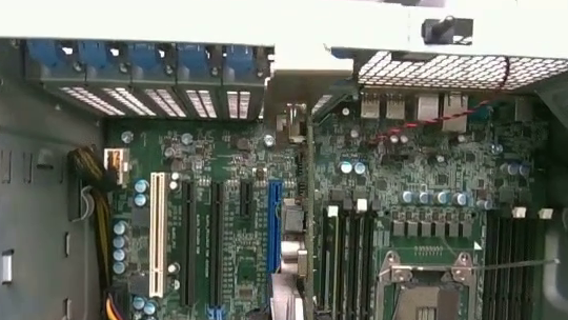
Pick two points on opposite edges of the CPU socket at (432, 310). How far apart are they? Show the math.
Real size ≈ 7.8 cm
Edges: (377, 310), (478, 311)
Apparent size = sqrt((478 - 377)^2 + (311 - 310)^2) = 101 px
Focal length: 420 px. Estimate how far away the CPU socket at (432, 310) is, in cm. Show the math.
Distance = focal length * real size / apparent size = 420 * 7.8 / 101 = 32.4 cm
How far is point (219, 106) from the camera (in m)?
0.24
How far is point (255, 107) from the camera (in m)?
0.24
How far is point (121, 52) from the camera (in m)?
0.18
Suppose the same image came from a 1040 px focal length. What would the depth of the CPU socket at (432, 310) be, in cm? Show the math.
Distance = focal length * real size / apparent size = 1040 * 7.8 / 101 = 80.3 cm
